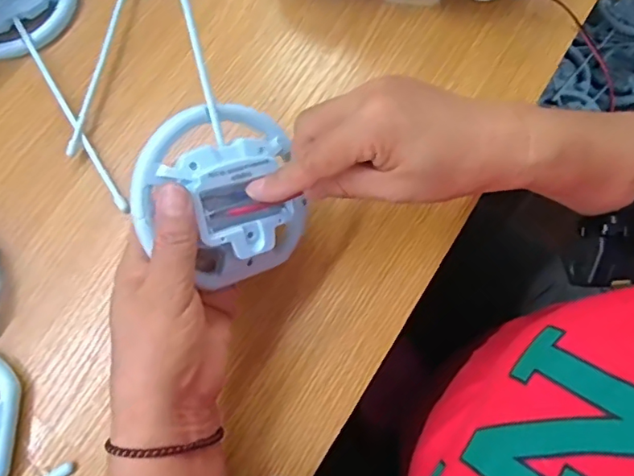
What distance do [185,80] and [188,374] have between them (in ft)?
0.75

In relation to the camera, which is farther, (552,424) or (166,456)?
(166,456)

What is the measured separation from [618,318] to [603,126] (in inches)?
4.75

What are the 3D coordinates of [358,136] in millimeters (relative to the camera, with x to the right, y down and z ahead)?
(21, -50, 255)

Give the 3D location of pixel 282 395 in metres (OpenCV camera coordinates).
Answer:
(-0.021, 0.099, 0.338)

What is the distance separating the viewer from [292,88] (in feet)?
1.30

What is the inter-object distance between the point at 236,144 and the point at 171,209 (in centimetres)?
5.6

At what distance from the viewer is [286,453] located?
12.82 inches

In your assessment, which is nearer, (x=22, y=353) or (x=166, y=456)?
(x=166, y=456)

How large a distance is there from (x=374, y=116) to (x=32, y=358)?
27.1 cm

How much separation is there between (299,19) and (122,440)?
0.32 metres

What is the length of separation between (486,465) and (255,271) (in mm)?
159

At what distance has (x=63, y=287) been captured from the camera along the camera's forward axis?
365 mm

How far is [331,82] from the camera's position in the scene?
1.301 feet

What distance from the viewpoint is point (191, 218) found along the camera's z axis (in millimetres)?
267

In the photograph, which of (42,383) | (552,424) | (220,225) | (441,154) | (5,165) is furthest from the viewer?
(5,165)

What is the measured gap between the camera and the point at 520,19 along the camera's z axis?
0.40 m

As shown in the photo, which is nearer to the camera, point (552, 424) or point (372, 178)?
point (552, 424)

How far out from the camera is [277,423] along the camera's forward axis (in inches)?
13.07

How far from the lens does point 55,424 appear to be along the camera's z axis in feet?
1.12

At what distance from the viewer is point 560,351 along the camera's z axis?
0.24m

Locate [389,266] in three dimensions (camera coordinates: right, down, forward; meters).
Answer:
(0.051, 0.019, 0.356)

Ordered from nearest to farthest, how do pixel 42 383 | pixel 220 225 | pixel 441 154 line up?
1. pixel 441 154
2. pixel 220 225
3. pixel 42 383
